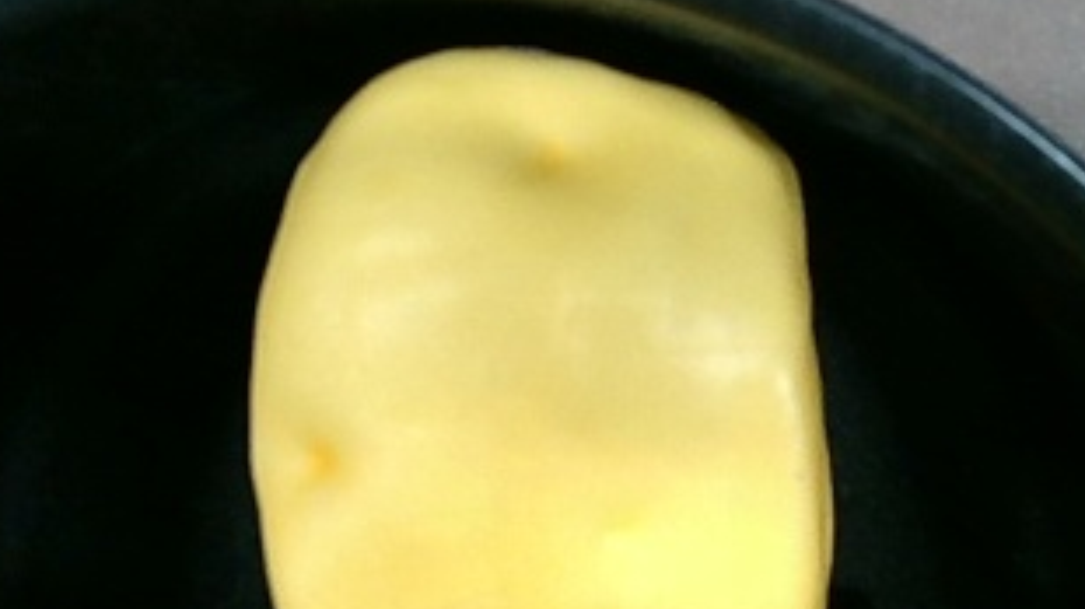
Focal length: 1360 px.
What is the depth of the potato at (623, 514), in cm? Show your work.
Real span ≈ 5.0 cm
Endpoints: (260, 514), (831, 514)
Apparent span = 831 - 260 = 571 px
Depth = focal length × real span / apparent span = 1360 × 5.0 / 571 = 11.9 cm
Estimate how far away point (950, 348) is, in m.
0.17
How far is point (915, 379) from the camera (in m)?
0.17
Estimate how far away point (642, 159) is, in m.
0.12
